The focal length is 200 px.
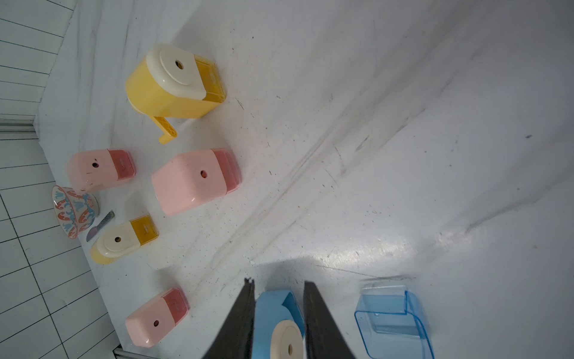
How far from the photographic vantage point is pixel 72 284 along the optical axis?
62.0 centimetres

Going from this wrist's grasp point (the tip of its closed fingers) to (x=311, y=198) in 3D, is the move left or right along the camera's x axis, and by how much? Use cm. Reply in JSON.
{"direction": "right", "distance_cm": 3.6}

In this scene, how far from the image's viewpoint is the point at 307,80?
206mm

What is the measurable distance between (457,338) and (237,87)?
330 mm

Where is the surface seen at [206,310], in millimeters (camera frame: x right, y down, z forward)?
(-133, 221, 363)

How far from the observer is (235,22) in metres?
0.232

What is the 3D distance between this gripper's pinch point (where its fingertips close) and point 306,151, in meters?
0.151

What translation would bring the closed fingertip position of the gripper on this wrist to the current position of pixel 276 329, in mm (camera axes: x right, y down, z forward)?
(-4, 96, 115)

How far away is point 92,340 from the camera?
0.612 m

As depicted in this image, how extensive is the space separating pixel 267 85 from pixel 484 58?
7.17 inches

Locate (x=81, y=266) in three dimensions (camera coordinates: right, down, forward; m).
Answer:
(-0.641, 0.260, 0.647)

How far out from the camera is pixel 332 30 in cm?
18.7

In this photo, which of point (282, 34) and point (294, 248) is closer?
point (282, 34)

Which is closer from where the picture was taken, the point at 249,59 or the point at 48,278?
the point at 249,59

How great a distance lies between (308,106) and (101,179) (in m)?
0.358

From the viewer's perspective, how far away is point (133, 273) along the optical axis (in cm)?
47.5

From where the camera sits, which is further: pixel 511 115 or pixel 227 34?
pixel 227 34

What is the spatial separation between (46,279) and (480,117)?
3.240 ft

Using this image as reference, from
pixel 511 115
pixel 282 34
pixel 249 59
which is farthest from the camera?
pixel 249 59

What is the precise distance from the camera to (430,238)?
0.181m

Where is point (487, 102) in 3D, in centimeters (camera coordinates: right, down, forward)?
(15.4, -5.3, 14.8)

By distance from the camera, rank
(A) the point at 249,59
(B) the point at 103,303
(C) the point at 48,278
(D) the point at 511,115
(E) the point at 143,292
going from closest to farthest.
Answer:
1. (D) the point at 511,115
2. (A) the point at 249,59
3. (E) the point at 143,292
4. (C) the point at 48,278
5. (B) the point at 103,303

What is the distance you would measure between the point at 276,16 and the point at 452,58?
163mm

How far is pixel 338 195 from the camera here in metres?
0.213

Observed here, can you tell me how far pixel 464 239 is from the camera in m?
0.170

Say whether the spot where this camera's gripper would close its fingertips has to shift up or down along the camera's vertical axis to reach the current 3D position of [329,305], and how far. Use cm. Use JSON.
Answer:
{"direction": "down", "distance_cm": 9.2}

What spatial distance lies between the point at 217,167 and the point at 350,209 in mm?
154
